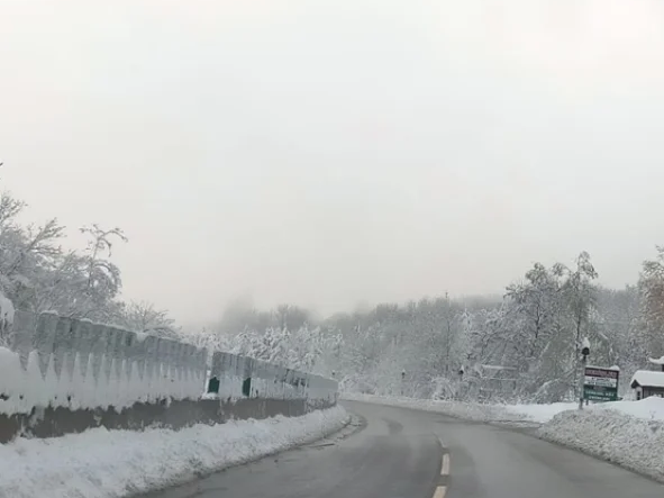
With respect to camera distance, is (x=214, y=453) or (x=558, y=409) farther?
(x=558, y=409)

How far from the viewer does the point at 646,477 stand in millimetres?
16085

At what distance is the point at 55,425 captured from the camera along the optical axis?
484 inches

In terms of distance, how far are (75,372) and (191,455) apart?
113 inches

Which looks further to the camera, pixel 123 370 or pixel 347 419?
pixel 347 419

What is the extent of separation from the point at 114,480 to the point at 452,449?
13.6 metres

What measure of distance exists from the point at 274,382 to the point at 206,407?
371 inches

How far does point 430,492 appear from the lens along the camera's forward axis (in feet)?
41.5

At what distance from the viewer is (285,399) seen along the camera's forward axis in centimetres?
3020

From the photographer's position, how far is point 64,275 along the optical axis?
4743cm

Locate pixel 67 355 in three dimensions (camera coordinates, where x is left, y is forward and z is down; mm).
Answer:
(3891, 13265, 1585)

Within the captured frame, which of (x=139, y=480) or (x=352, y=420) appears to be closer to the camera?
(x=139, y=480)

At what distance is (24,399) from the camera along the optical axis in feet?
37.8

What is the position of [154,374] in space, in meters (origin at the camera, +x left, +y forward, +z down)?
(3.38, 17.02, 2.42)

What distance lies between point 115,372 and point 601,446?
46.2ft

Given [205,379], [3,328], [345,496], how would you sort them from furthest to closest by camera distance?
[205,379], [3,328], [345,496]

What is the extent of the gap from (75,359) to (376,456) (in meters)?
8.58

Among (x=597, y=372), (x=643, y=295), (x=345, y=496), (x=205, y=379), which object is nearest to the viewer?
(x=345, y=496)

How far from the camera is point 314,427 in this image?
3023 cm

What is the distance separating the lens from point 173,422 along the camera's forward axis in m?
17.6

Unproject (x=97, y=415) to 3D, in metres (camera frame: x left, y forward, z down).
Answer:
(3.66, 14.01, 2.62)

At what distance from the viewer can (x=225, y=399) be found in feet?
71.2

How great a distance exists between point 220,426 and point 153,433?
4499 millimetres
